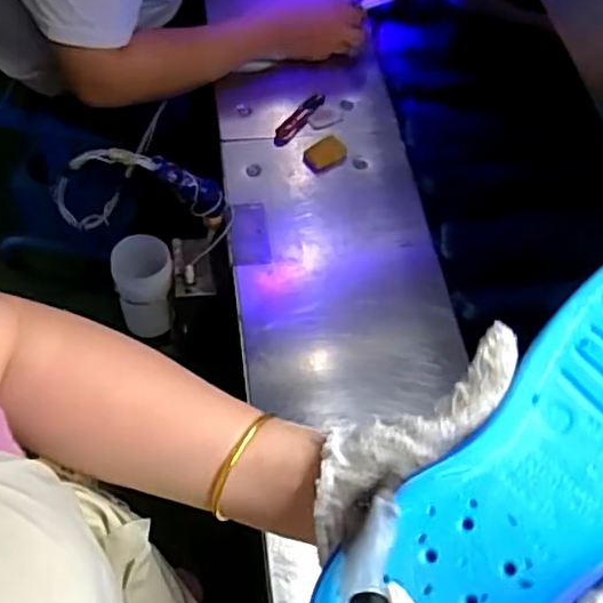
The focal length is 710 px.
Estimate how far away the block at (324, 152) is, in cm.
89.5
